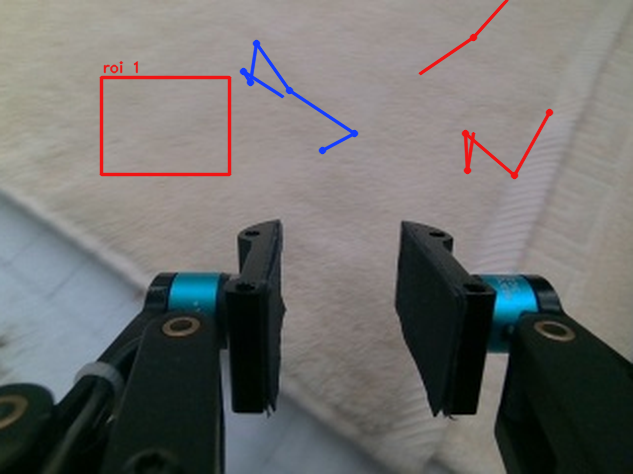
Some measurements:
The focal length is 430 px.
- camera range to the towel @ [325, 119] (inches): 8
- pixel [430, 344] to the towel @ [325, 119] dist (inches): 5
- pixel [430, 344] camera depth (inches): 3
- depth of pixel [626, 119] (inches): 8
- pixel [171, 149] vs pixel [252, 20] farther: pixel [252, 20]
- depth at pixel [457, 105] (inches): 8
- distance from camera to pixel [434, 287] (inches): 3
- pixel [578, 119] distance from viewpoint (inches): 8
